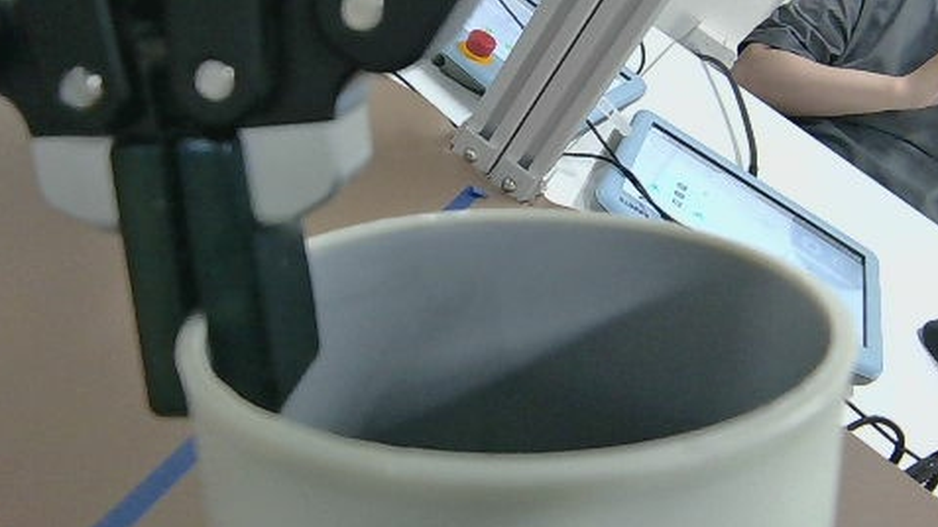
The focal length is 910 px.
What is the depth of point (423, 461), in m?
0.085
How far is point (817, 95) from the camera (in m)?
1.343
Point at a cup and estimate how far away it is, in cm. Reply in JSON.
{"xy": [500, 461], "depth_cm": 8.5}
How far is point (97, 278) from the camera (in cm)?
42.1
